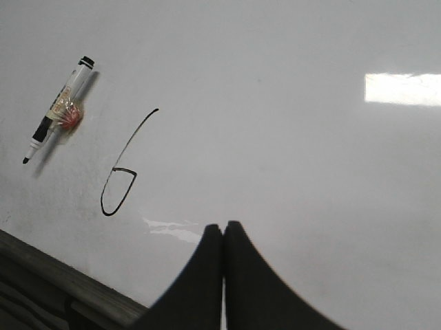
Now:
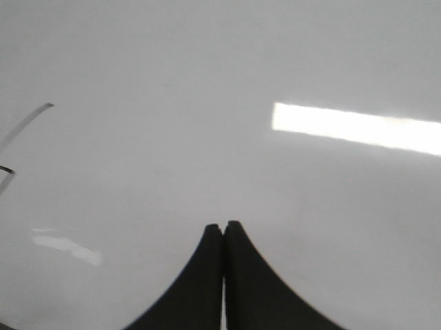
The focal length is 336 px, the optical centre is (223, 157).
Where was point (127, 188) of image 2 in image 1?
[233, 182]
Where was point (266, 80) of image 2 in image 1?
[368, 57]
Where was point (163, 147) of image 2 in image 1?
[263, 140]
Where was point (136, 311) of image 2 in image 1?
hidden
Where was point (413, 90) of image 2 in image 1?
out of view
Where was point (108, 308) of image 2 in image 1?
hidden
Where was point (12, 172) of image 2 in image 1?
[135, 174]
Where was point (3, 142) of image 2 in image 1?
[122, 147]
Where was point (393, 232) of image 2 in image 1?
out of view
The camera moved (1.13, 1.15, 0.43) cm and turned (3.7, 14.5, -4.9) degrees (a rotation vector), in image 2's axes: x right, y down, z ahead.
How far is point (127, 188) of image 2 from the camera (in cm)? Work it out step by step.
Match in image 1: (233, 182)
Lens distortion: small
Corrected for the turn = (233, 182) rotated by (-3.7, -14.5, 4.9) degrees = (143, 202)
Disparity in x = 143 - 127 = 16 px
Pixels from centre = 143 - 223 = -80 px
Depth = (focal length * move right - pixels from centre * move ahead) / disparity = (336 * 1.13 - (-80) * 0.43) / 16 = (379.68 - (-34.4)) / 16 = 414.08 / 16 = 25.9 cm
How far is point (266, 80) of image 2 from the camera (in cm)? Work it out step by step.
Match in image 1: (368, 57)
Lens distortion: small
Corrected for the turn = (368, 57) rotated by (-3.7, -14.5, 4.9) degrees = (280, 95)
Disparity in y = 95 - 80 = 15 px
Pixels from centre = 95 - 157 = -62 px
Depth = (focal length * move down - pixels from centre * move ahead) / disparity = (336 * 1.15 - (-62) * 0.43) / 15 = (386.4 - (-26.66)) / 15 = 413.06 / 15 = 27.5 cm
